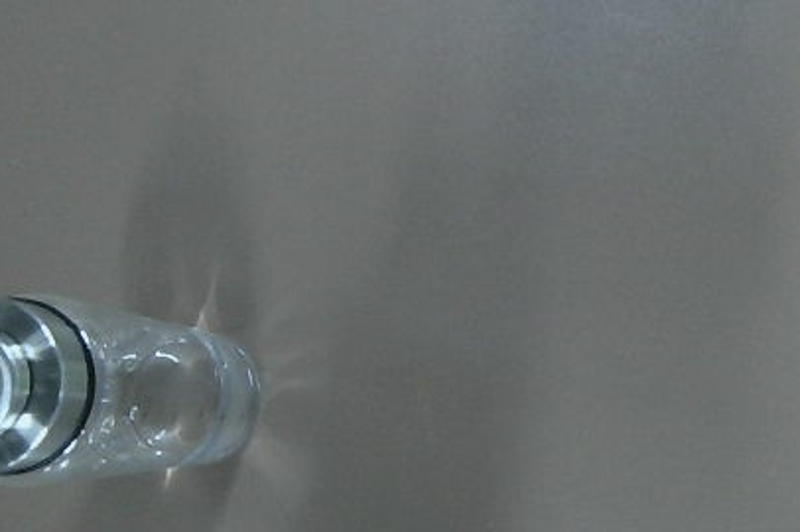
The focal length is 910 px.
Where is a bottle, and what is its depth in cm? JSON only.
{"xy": [16, 391], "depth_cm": 25.3}
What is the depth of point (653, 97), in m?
0.43
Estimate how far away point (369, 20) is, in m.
0.44
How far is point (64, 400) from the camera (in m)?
0.26
